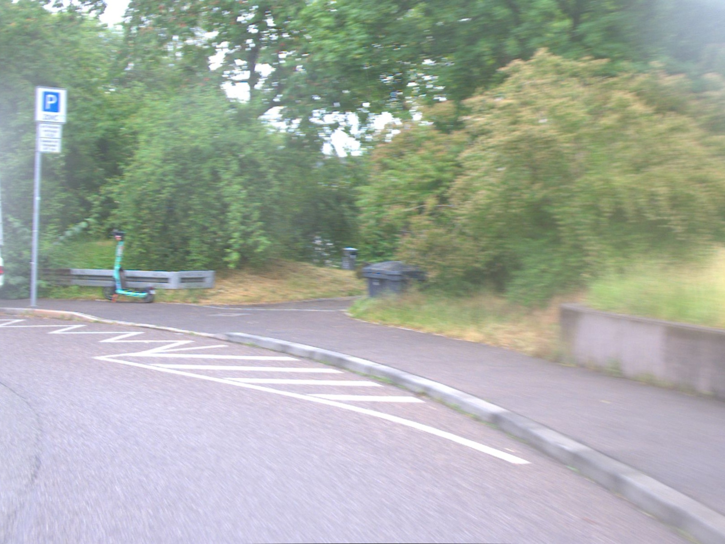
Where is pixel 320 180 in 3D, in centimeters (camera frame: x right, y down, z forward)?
(-97, -209, 3579)

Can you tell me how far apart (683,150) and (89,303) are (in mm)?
12594

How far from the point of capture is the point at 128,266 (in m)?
26.9

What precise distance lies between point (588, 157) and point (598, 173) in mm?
224

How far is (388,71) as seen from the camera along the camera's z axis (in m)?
24.8

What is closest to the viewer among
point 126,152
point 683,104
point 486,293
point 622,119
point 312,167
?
point 622,119

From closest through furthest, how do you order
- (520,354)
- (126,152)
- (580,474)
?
(580,474), (520,354), (126,152)

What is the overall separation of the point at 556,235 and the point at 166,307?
8697 mm

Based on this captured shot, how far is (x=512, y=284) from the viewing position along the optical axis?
21.6 metres

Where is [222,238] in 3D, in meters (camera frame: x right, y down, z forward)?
(-2.53, -0.61, 28.07)

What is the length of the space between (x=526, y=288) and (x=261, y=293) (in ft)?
30.2

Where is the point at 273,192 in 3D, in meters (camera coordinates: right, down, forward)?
(-1.63, -1.43, 28.32)

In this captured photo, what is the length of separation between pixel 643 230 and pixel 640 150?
97 centimetres

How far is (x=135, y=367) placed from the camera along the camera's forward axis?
17474 mm

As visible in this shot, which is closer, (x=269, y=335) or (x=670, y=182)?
(x=670, y=182)

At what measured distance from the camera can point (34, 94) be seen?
31.8 meters

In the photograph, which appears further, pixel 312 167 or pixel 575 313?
pixel 312 167

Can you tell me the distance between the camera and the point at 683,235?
18329 millimetres

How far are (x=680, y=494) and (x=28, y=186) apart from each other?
24.4 m

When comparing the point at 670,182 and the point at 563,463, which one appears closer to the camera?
the point at 563,463

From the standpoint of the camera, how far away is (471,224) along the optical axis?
748 inches

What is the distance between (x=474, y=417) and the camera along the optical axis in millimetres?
12263

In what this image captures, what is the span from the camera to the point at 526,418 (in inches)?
450
